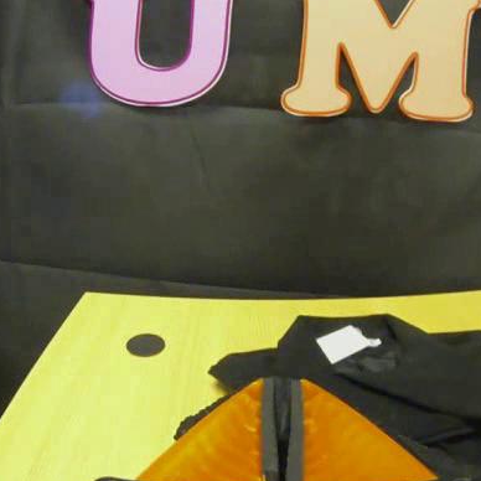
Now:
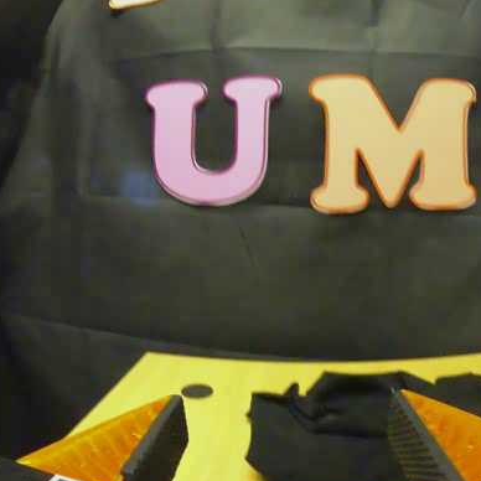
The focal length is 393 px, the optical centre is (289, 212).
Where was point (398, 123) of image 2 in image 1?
[391, 19]
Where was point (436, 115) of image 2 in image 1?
[436, 17]
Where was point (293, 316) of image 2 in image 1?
[254, 243]
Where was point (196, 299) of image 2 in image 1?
[140, 223]
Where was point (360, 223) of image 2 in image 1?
[337, 132]
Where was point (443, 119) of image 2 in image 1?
[443, 22]
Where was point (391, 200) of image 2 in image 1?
[376, 104]
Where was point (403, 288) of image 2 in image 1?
[384, 212]
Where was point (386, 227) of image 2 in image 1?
[367, 138]
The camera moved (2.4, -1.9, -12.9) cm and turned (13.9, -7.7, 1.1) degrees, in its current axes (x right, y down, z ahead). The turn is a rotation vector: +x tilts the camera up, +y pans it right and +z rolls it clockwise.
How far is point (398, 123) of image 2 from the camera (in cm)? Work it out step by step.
Same point in image 1: (391, 19)
Lens distortion: too large to triangulate
Depth by eye ≈ 72.0 cm
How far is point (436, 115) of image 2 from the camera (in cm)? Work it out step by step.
Same point in image 1: (436, 17)
Lens distortion: too large to triangulate
Depth by eye ≈ 70.1 cm
